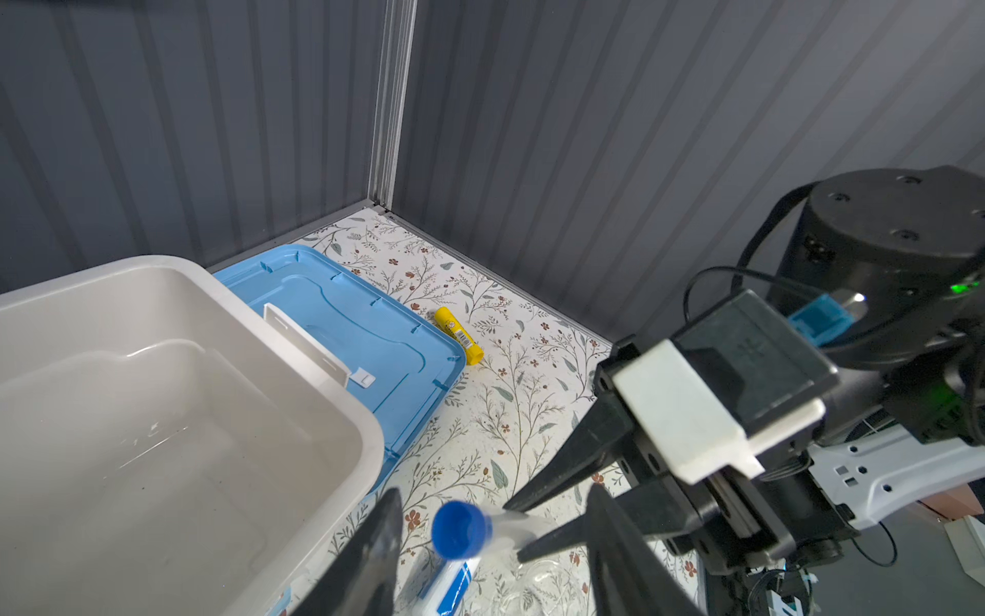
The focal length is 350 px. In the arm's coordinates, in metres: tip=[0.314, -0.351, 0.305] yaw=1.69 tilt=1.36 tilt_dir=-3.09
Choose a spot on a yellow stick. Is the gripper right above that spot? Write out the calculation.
Yellow stick: at (457, 337)
Where the gripper would land: (471, 537)
Gap right in the picture ≈ 0.027 m (measured parallel to the ground, though from here the point appears left of the landing spot)
Gap up in the picture ≈ 0.330 m
Picture right, in the arm's axes = (cos(yaw), sin(yaw)) = (cos(1.69), sin(1.69)) = (-0.119, 0.993)
Picture up, in the arm's axes = (-sin(yaw), cos(yaw)) = (-0.993, -0.119)
Move = gap right · picture right + gap up · picture up = 0.027 · (-0.119, 0.993) + 0.330 · (-0.993, -0.119) = (-0.331, -0.012) m
New position = tip + move = (0.314, -0.351) + (-0.331, -0.012) = (-0.017, -0.363) m
Distance to move = √((-0.331)² + (-0.012)²) = 0.331 m
Lined up (within 0.02 m)? 0.331 ≥ 0.02, so no
